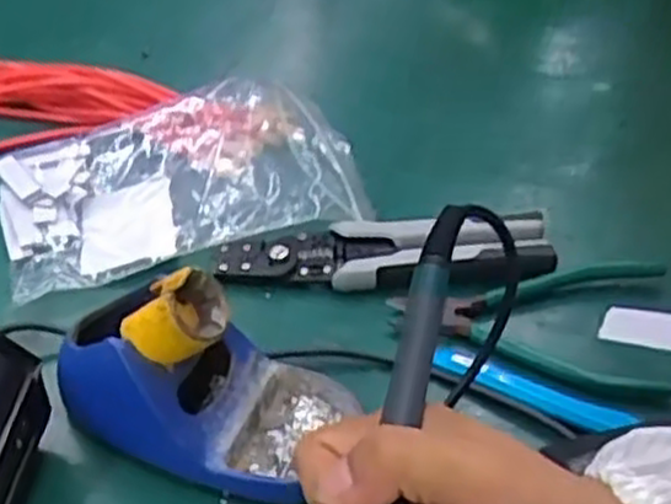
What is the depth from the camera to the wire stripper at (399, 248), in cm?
55.1
